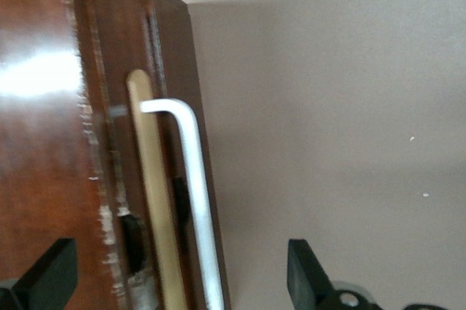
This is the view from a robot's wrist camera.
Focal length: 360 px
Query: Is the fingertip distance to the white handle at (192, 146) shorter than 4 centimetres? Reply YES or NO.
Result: NO
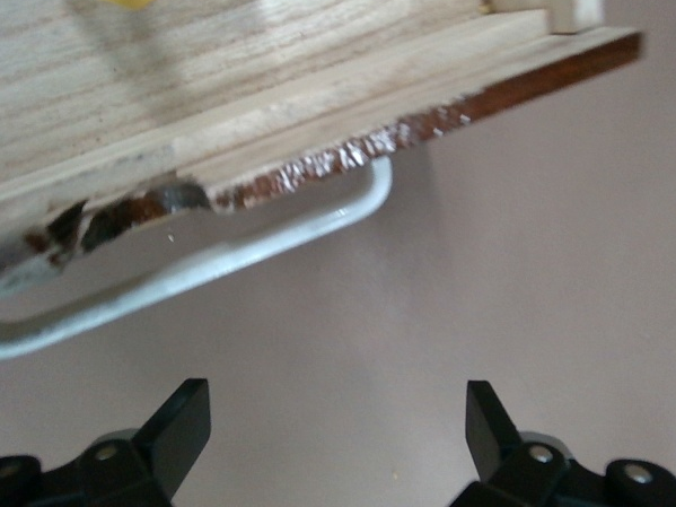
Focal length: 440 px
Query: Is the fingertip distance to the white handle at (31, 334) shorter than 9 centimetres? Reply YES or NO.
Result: NO
